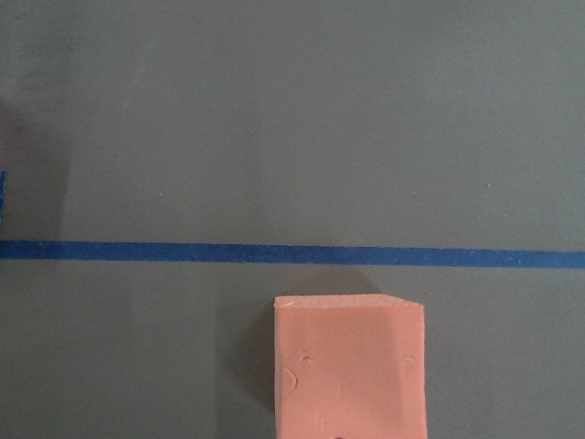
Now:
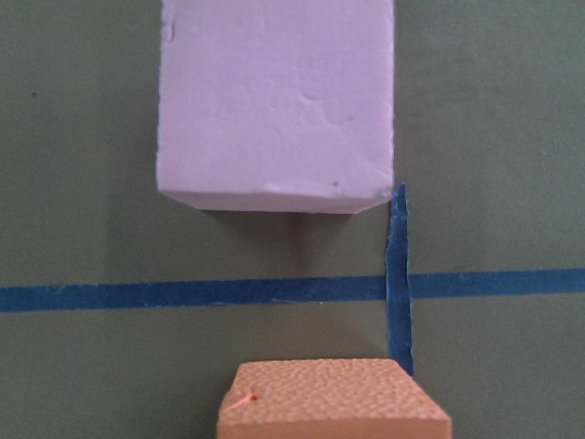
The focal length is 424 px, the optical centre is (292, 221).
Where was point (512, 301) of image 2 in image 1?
[80, 264]
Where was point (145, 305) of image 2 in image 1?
out of view
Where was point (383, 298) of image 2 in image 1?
out of view
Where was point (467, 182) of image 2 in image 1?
[56, 172]
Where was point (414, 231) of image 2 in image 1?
[8, 207]
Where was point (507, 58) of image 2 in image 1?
[100, 80]
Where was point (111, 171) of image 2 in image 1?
out of view
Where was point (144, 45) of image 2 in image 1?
out of view
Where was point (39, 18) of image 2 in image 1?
out of view
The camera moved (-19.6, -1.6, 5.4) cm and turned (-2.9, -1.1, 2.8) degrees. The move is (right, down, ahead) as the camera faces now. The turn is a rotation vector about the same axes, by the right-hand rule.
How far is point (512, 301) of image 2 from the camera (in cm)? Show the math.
Same point in image 1: (80, 264)
Lens distortion: small
Without the rotation = (80, 264) rotated by (2.9, 1.1, -2.8) degrees = (93, 252)
Shift in x = 93 − 512 = -419 px
Pixels from centre = 93 − 292 = -199 px
Depth = (focal length × move right − pixels from centre × move ahead) ÷ shift = (424 × (-19.6) − (-199) × 5.4) ÷ (-419) = (-8310.4 − (-1074.6)) ÷ (-419) = -7235.8 ÷ (-419) = 17.3 cm
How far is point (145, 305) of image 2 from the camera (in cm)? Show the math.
Same point in image 1: out of view, so can't triangulate
Estimated depth ≈ 16.7 cm
